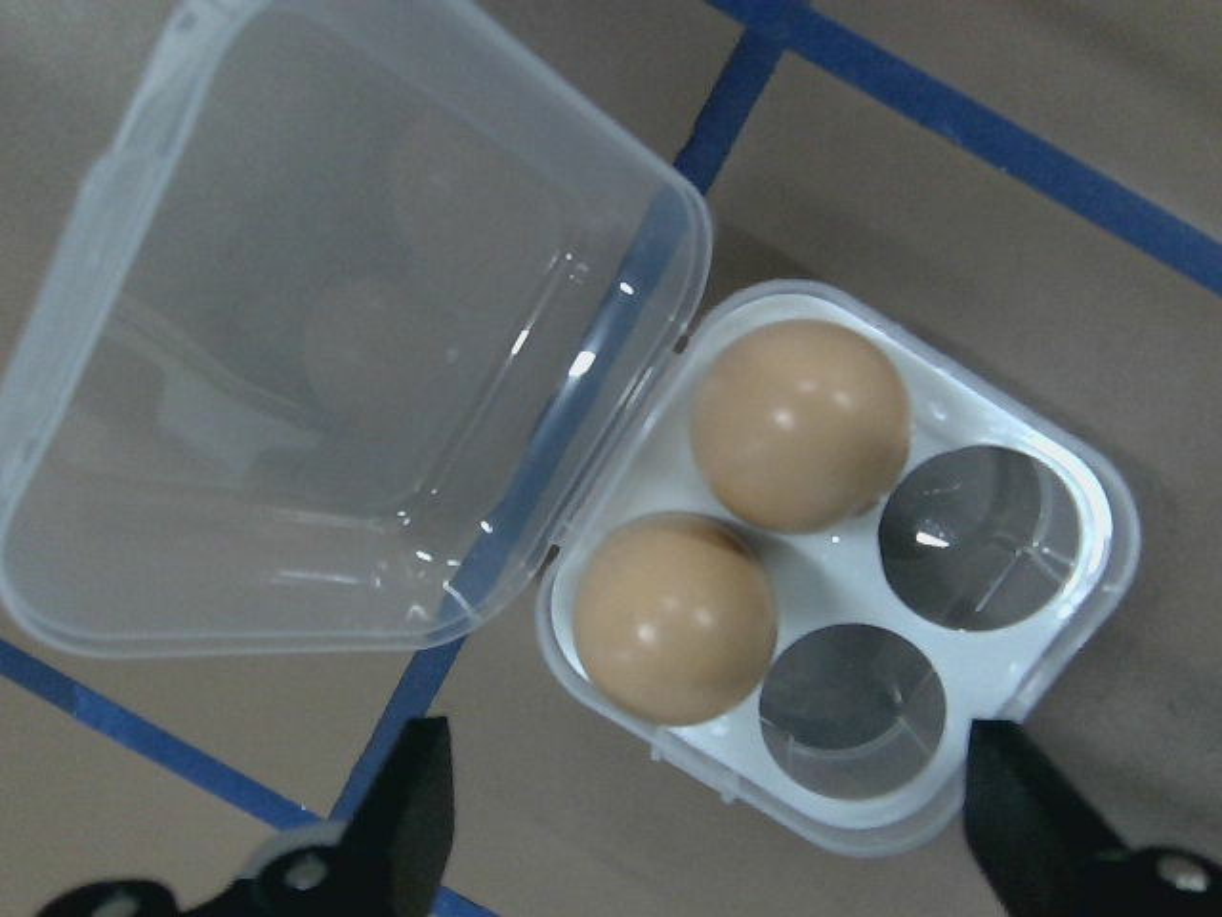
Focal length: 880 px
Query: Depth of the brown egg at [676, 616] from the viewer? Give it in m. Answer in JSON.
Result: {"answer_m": 0.166}
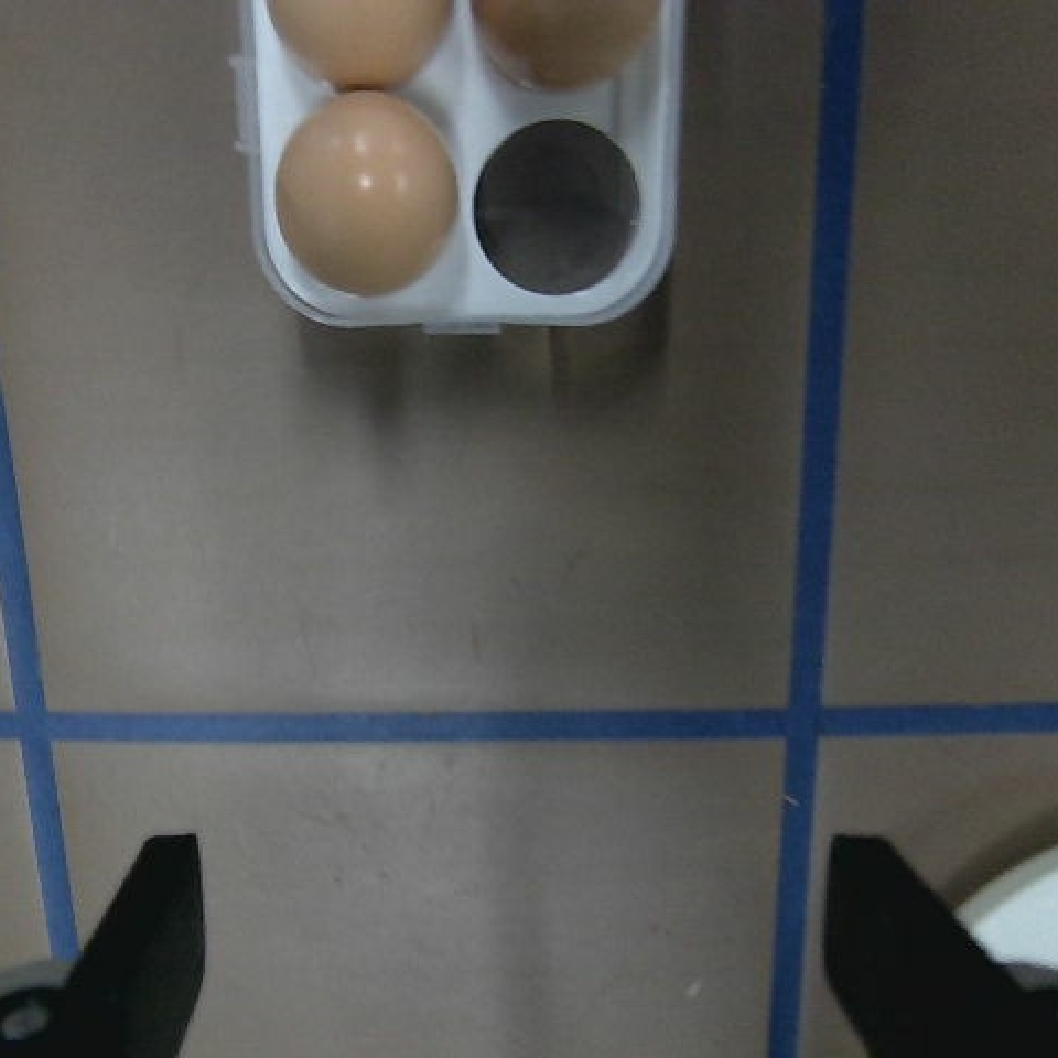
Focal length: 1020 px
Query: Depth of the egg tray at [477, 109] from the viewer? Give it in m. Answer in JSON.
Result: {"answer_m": 0.257}
